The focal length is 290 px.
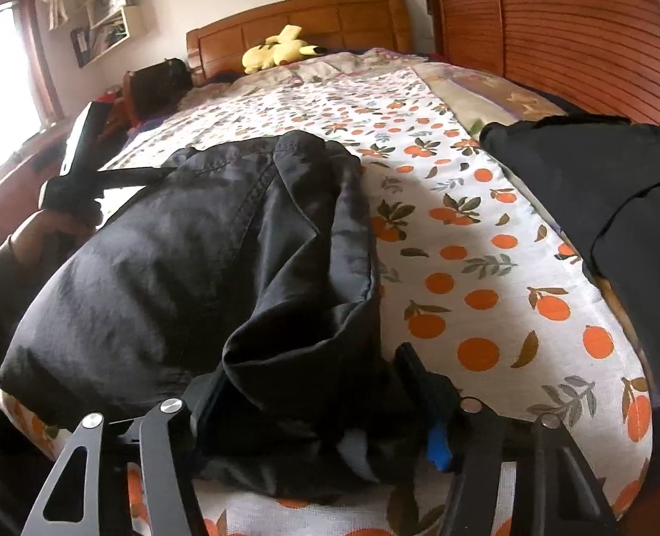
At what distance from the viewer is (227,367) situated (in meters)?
0.079

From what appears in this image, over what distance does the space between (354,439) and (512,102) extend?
588 mm

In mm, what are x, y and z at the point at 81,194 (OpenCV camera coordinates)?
(-244, -74, 201)

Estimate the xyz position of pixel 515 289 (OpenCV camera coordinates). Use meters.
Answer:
(0.108, 0.012, 0.145)

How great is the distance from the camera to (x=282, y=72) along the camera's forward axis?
4.222 ft

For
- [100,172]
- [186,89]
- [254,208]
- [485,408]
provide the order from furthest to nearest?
[186,89] > [100,172] > [254,208] > [485,408]

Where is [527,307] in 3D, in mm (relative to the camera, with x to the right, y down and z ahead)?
(108, 21, 130)

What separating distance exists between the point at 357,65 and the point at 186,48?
4.338ft

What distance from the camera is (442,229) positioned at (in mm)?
220

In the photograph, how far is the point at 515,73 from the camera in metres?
0.623

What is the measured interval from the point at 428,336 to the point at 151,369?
13.8cm

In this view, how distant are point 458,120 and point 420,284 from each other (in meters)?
0.355

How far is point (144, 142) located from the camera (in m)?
0.766

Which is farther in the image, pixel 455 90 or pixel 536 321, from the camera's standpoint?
pixel 455 90

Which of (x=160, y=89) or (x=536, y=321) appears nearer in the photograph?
(x=536, y=321)

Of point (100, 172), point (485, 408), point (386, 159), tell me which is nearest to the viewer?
point (485, 408)

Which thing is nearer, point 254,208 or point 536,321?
point 536,321

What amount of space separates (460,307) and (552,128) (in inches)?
7.48

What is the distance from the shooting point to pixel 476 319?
0.138 metres

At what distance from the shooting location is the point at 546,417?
58mm

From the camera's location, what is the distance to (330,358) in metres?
0.089

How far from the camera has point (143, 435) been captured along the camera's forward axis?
0.056 meters

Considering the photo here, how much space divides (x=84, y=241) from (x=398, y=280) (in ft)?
1.035
